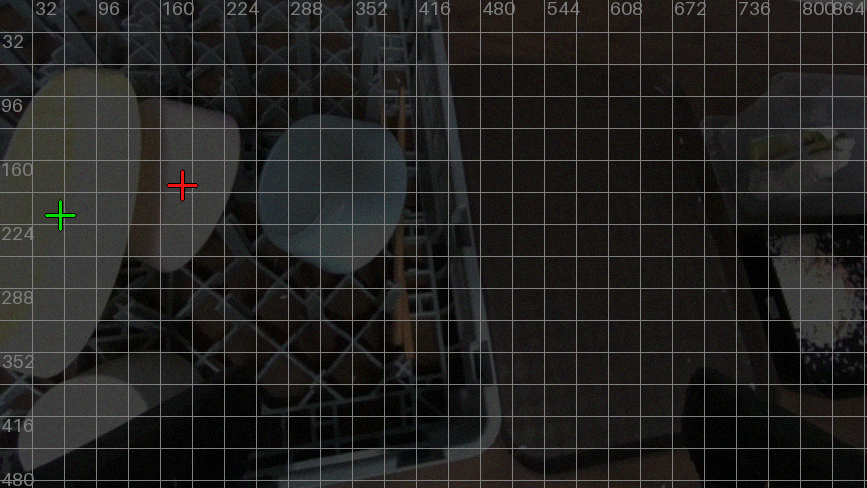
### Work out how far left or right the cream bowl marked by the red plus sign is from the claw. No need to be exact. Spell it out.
One hundred seventy millimetres to the left.

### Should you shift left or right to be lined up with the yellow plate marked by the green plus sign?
Left.

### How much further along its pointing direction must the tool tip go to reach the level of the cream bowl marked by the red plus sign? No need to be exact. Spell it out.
One hundred ninety-two millimetres.

